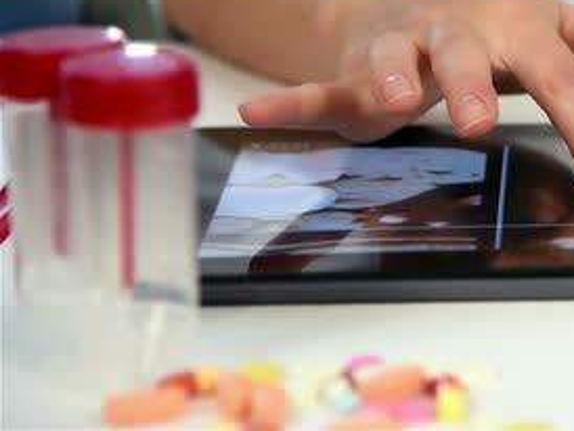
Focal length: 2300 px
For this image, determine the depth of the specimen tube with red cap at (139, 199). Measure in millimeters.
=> Depth: 549 millimeters.
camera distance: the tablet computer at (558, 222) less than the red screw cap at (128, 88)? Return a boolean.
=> false
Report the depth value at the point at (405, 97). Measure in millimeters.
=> 683 millimeters from the camera.
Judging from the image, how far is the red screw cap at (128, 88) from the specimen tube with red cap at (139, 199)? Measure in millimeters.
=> It's about 33 millimeters.
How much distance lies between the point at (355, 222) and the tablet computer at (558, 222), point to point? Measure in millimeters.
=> ~58 millimeters
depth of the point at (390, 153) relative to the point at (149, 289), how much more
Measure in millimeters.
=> 165 millimeters more distance.
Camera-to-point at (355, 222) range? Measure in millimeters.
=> I'd say 656 millimeters.
